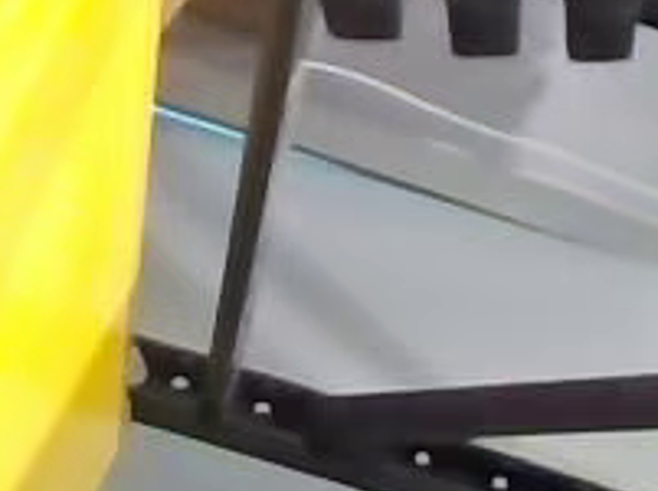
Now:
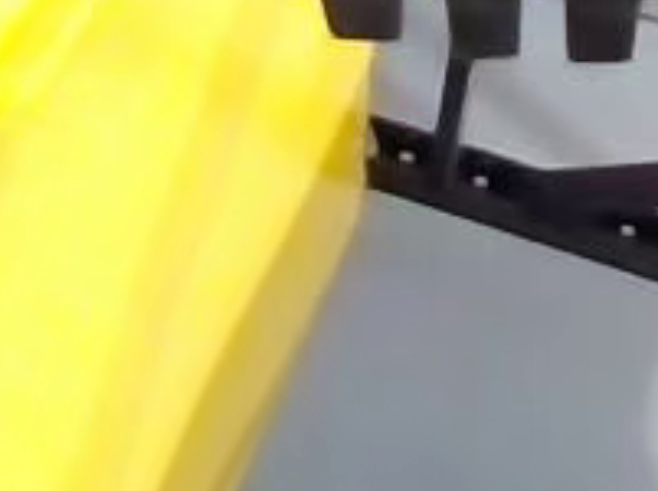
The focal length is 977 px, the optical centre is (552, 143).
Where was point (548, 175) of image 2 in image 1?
[339, 401]
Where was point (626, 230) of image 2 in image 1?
[421, 460]
